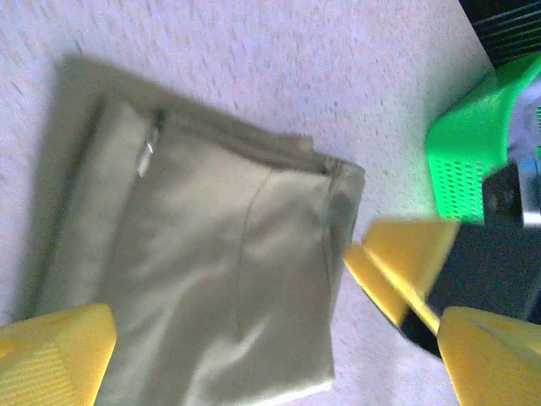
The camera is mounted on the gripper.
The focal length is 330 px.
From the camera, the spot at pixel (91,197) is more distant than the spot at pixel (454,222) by 1.6 inches.
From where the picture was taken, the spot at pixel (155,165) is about 6.9 inches away.
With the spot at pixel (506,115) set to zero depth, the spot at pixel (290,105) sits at -2.5 inches.
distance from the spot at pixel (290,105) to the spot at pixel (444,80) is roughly 11.7 inches
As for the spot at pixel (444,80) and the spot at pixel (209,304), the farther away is the spot at pixel (444,80).
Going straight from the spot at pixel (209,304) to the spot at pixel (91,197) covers 3.7 inches.
